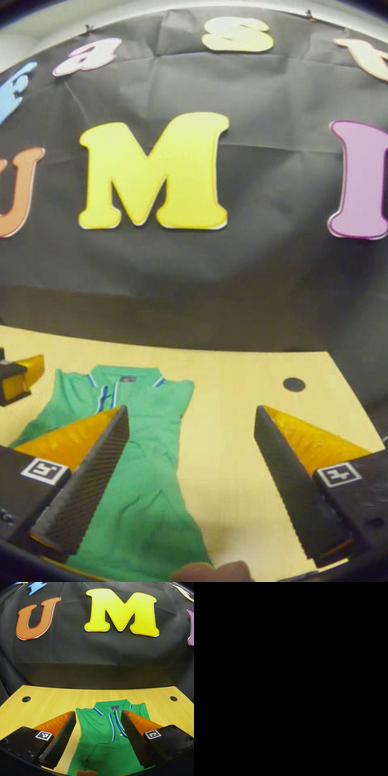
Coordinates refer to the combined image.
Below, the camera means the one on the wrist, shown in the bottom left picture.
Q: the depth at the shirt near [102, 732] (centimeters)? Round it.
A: 26 cm
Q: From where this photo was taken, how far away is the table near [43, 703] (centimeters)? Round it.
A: 39 cm
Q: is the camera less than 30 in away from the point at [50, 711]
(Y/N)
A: Y
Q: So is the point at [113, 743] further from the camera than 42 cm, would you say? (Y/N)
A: N
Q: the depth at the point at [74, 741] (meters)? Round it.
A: 0.23 m
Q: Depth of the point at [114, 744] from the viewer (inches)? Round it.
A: 8 in
